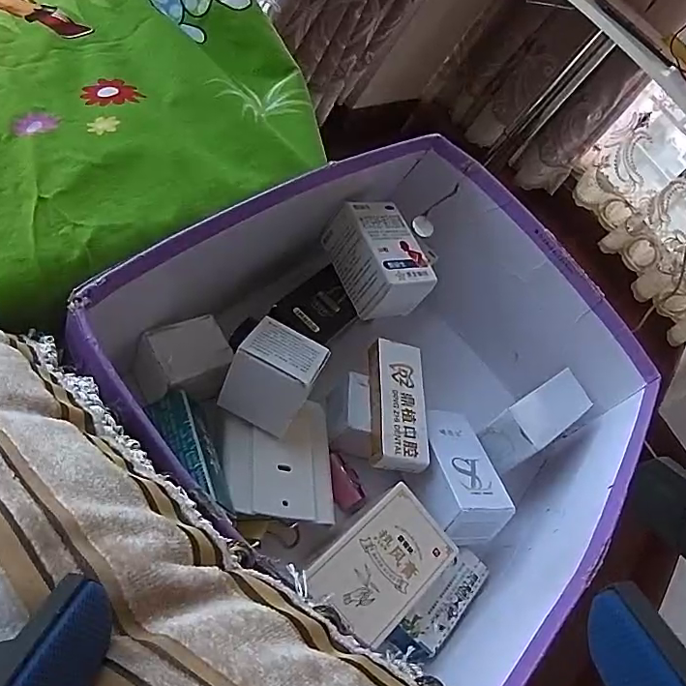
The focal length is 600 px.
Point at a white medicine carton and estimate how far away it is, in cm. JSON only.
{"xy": [383, 256], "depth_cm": 35.2}
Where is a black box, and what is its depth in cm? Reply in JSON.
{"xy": [311, 305], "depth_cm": 36.2}
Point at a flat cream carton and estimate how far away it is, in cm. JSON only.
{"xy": [383, 566], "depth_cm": 29.1}
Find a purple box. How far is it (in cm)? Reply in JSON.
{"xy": [204, 239], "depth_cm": 26.5}
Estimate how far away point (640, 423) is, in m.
0.360
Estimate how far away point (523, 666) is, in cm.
23.4
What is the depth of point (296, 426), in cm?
33.2
